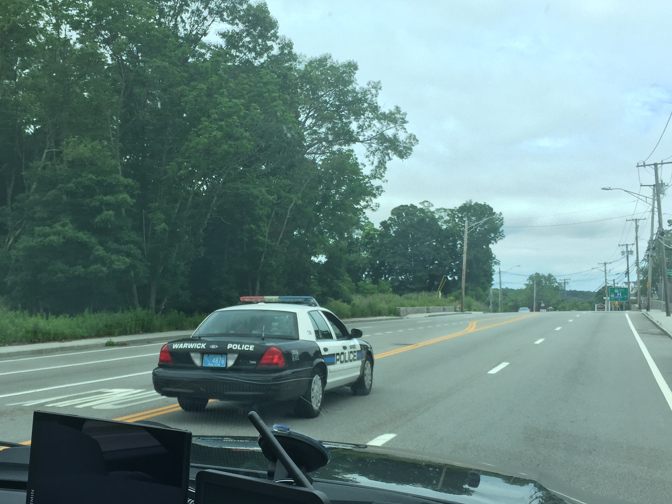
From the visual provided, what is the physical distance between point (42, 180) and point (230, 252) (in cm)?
1371

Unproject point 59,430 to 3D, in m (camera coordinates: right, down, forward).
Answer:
(-0.85, 0.55, 2.42)

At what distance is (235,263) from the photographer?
147ft

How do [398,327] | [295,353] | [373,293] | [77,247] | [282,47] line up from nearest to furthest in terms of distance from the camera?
[295,353]
[77,247]
[398,327]
[282,47]
[373,293]

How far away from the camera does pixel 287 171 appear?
149 ft

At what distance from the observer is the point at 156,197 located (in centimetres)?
3776

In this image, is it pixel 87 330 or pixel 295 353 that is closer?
pixel 295 353

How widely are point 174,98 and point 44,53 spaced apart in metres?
21.3

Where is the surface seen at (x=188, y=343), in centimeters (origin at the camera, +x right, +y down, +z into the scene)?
(-194, 121, 1049)

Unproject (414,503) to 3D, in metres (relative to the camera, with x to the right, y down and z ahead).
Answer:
(0.30, 0.98, 3.15)

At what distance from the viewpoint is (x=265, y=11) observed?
48.7 m

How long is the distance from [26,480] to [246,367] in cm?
669

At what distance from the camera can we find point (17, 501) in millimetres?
3122

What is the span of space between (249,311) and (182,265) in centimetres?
2810

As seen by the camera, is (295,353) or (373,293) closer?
(295,353)

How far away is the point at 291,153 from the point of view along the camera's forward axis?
45057mm

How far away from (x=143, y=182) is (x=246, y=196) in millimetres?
5294

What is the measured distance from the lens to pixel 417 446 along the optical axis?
8598 mm

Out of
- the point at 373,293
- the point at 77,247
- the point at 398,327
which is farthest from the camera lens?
the point at 373,293

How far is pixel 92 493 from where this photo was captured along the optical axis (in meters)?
2.39

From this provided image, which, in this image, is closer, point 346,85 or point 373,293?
point 346,85

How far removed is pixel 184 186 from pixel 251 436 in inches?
1331

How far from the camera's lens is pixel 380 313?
6023cm
